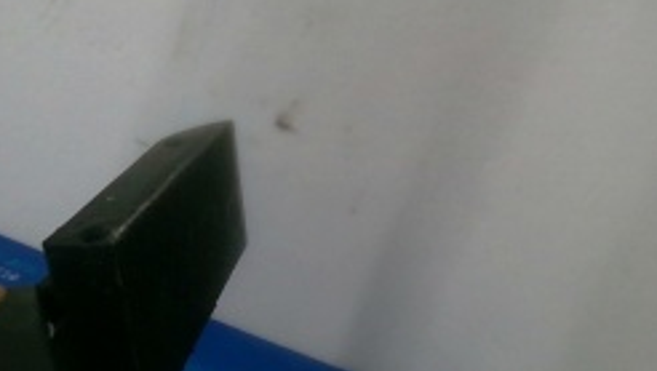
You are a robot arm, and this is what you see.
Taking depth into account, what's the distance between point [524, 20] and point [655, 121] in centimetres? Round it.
6
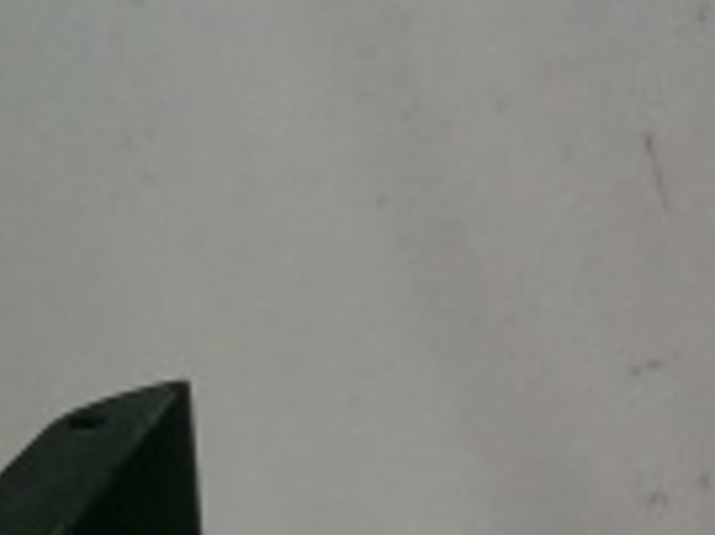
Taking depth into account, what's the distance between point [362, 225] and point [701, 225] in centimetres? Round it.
7
